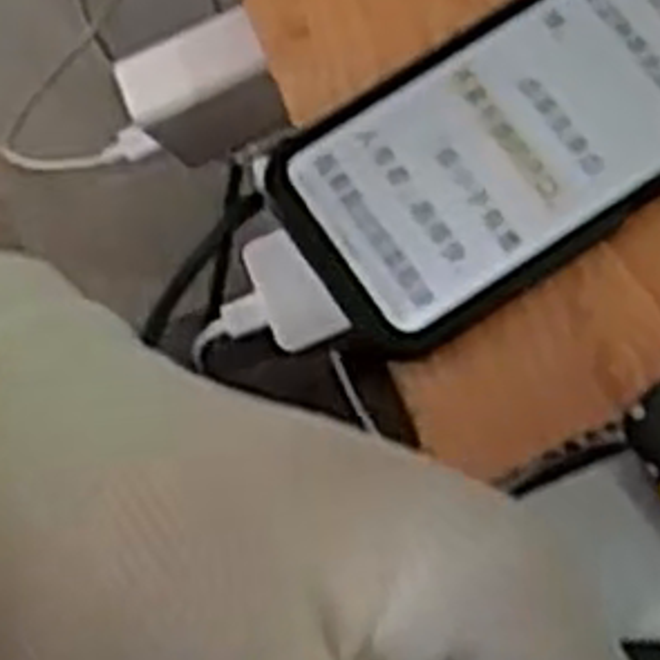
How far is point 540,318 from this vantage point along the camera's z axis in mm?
472

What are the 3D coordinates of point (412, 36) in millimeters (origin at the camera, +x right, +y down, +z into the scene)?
(27, -96, 503)

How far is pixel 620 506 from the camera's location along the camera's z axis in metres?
0.378

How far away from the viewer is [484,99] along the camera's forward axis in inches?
19.04

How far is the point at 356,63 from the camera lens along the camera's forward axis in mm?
504

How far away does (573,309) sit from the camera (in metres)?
0.471

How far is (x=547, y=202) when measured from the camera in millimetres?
469

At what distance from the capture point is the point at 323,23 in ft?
1.679

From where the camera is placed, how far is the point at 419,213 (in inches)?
18.70

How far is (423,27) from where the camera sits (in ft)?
1.651

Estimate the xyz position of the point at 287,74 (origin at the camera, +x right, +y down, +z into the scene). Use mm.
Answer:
(-14, -84, 507)

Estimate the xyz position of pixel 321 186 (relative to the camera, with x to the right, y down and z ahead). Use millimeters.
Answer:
(-3, -45, 484)

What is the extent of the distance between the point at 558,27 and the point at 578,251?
0.075 metres
